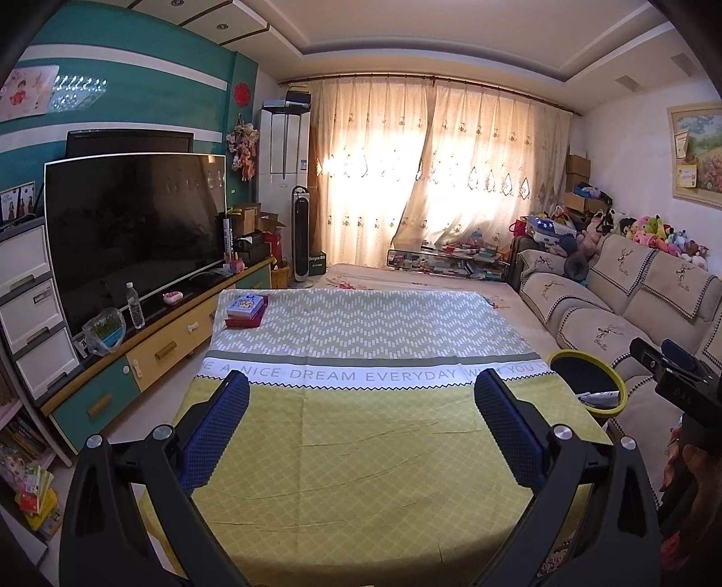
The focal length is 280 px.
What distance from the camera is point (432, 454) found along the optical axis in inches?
11.18

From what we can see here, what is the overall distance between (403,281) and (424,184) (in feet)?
3.842

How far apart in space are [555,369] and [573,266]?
77.83 inches

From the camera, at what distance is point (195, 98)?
1516mm

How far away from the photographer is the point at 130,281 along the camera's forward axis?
1.227 m

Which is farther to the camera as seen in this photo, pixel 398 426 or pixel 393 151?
pixel 393 151

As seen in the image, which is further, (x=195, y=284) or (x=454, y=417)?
(x=195, y=284)

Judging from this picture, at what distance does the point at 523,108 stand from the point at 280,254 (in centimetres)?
316.0

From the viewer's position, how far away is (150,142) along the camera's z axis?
1186mm

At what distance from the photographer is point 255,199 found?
2586 mm

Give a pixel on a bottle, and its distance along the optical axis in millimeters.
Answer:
(136, 307), 1086 millimeters

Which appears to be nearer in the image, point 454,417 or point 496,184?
point 454,417

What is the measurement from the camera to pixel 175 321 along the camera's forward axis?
1.328 m

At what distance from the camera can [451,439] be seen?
30.3cm

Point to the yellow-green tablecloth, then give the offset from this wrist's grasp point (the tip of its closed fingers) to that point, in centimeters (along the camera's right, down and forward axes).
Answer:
[361, 443], offset (0.3, 14.0, 16.9)

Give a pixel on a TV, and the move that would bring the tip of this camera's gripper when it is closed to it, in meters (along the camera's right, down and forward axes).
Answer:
(136, 226), offset (-1.328, -0.457, 1.080)

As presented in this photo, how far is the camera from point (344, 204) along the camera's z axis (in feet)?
9.975

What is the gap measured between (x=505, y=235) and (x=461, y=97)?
165.5 centimetres

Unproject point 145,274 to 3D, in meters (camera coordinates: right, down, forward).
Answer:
(-1.332, -0.144, 1.351)

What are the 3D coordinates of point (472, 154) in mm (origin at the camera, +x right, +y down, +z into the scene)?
(1232, -1559, 2562)
